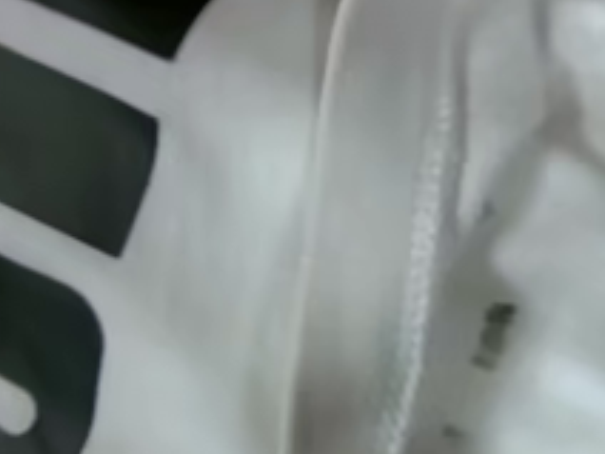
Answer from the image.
Question: Is the separation between point <506, 369> and the camera under 19 cm?
Answer: yep

Question: Using depth, how far is point <489, 61> from point <389, 424>? Tell me briefly.
Answer: Best guess: 5.6 cm.

Question: Determine whether point <440, 329> is positioned at a distance of less than 6 cm from the camera.
Answer: nope

